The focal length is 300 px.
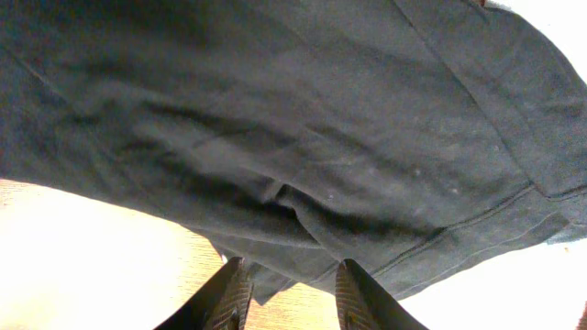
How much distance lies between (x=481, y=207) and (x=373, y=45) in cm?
11.5

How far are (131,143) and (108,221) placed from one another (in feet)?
0.231

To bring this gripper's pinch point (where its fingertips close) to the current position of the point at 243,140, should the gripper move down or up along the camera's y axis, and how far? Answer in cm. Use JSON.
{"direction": "up", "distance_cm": 5.0}

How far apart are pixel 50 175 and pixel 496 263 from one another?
313 mm

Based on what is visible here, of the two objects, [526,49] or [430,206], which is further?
[430,206]

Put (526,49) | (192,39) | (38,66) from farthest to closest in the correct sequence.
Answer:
(38,66) > (192,39) > (526,49)

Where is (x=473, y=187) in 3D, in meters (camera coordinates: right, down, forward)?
(0.108, 0.014, 0.175)

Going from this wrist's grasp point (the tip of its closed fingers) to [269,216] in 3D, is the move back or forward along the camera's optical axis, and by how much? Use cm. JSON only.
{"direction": "forward", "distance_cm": 10.3}

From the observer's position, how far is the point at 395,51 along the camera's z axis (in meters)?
0.162

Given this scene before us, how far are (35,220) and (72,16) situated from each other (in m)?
0.163

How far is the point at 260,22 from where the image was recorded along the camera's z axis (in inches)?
6.67

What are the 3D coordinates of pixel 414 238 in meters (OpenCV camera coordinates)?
(0.080, 0.049, 0.193)

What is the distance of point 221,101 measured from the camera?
0.187 metres

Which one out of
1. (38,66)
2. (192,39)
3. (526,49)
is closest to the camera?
(526,49)

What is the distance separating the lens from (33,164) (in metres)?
0.214

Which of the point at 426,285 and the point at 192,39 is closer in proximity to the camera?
the point at 192,39

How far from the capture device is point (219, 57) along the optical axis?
0.586 ft

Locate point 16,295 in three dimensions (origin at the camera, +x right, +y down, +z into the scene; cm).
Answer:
(-24.7, 11.9, 26.7)

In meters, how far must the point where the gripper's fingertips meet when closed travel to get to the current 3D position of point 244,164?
0.111

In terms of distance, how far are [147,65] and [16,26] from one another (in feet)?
0.302

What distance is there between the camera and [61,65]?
7.69 inches

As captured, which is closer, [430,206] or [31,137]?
[430,206]

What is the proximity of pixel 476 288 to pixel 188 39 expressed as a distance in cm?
24.5

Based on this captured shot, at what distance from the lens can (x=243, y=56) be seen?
0.579 ft

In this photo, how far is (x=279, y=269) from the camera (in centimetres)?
21.1

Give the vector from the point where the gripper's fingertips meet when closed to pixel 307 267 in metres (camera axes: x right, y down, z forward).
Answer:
(0.012, 0.038, 0.115)

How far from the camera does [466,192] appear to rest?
0.177m
